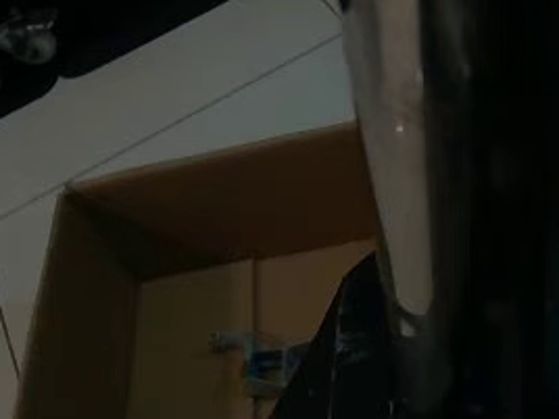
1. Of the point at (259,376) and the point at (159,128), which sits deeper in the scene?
The point at (159,128)
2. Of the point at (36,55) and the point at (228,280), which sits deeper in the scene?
The point at (36,55)
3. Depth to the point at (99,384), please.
About 80.7 centimeters
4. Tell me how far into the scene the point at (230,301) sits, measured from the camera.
About 87.7 centimeters
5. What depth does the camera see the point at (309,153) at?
About 77.6 centimeters
